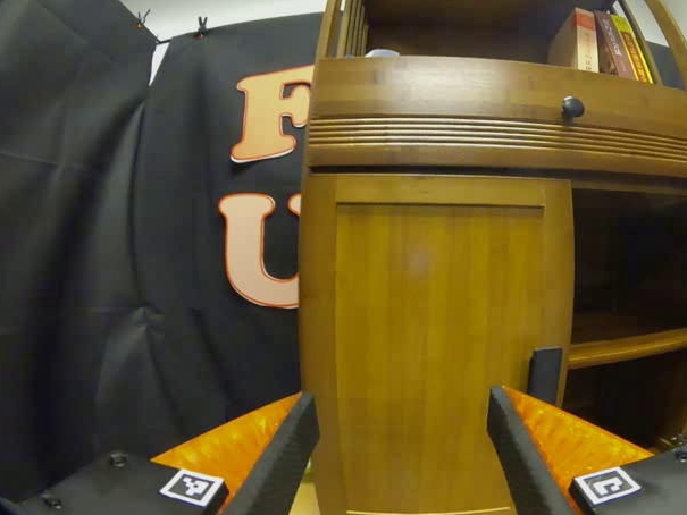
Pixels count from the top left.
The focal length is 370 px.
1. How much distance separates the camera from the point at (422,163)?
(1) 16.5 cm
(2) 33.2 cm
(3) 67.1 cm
2
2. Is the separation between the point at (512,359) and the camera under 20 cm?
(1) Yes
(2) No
2
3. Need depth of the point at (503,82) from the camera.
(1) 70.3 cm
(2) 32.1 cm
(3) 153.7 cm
2
